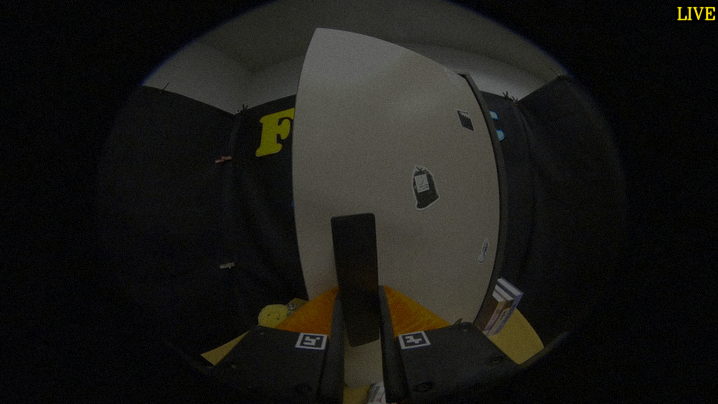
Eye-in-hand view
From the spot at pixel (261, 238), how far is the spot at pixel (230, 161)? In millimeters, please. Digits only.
396
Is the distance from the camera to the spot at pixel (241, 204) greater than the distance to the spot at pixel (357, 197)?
Yes
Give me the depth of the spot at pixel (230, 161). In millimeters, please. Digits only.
600
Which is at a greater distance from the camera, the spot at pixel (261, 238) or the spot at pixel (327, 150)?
spot at pixel (261, 238)
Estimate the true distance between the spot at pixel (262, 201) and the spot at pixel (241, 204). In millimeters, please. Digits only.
114
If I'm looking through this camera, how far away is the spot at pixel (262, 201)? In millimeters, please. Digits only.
589
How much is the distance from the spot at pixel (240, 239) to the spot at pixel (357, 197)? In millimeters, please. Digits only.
682
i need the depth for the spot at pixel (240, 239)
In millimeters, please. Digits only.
606
